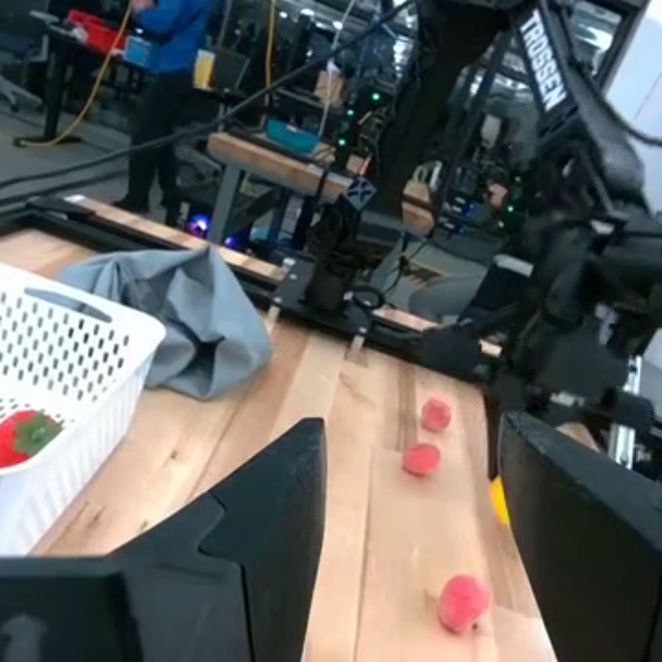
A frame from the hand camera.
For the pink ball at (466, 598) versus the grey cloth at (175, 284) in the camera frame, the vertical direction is down.
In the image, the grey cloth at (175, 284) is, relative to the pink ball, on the left.
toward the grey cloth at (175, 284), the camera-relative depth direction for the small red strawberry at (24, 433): farther
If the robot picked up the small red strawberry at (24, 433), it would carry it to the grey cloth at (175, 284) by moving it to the right in the frame.
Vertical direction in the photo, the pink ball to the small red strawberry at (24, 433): up.
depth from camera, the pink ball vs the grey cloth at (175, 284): closer
